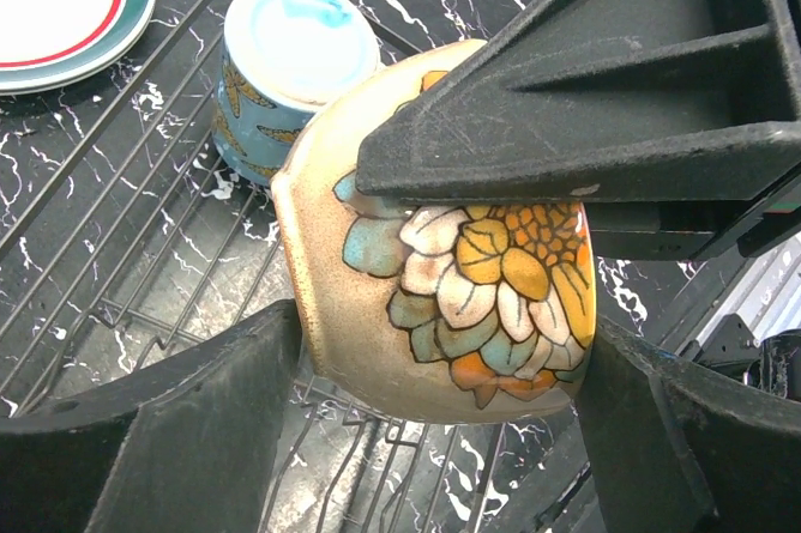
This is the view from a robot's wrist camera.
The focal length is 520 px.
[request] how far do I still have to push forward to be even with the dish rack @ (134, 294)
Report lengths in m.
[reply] 0.108
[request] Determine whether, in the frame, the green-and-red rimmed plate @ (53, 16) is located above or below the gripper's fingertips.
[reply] above
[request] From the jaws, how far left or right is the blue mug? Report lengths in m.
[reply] 0.069 to the left
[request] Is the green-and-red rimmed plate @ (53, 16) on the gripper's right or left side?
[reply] left
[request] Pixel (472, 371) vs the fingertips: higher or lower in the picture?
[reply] lower
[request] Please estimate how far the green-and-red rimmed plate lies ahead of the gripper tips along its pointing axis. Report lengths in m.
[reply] 0.259
